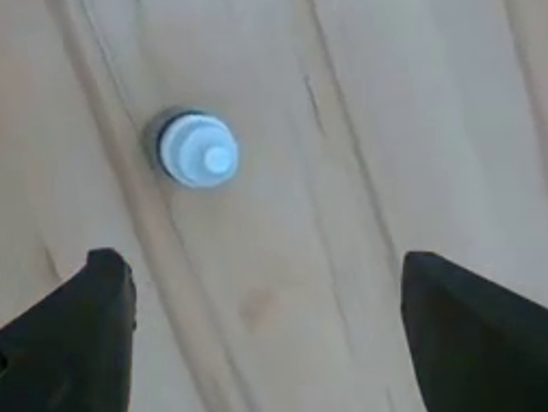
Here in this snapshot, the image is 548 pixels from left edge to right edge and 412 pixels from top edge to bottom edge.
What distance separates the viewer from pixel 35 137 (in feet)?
0.621

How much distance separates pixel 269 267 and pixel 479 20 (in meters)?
0.102

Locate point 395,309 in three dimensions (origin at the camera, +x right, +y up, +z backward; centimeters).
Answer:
(3.8, -3.2, -23.2)

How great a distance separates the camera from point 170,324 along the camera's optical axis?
21.0cm

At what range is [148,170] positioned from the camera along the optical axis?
0.200 m

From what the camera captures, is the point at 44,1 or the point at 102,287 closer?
the point at 102,287

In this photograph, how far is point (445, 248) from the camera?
234mm

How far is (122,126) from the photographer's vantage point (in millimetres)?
196

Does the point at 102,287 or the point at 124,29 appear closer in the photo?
the point at 102,287

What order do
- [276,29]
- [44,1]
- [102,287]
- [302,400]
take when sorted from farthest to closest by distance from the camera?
[302,400], [276,29], [44,1], [102,287]

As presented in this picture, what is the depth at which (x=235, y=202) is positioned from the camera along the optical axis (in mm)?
210

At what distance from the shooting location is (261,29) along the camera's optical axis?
20.4 centimetres

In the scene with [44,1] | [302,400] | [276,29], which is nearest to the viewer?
[44,1]

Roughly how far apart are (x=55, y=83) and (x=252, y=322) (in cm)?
9.2

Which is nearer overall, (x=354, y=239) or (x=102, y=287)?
(x=102, y=287)

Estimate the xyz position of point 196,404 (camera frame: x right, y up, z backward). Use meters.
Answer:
(-0.024, -0.060, -0.216)

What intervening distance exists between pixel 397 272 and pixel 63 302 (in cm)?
15.9

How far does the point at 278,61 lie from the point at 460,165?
6.9cm

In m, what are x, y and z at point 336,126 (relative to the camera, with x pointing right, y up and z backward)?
(0.018, 0.024, -0.216)

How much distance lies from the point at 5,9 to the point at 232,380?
127 millimetres

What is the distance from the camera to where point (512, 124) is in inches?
9.26

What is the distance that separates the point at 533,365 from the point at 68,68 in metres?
0.151

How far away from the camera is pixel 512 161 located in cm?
23.7
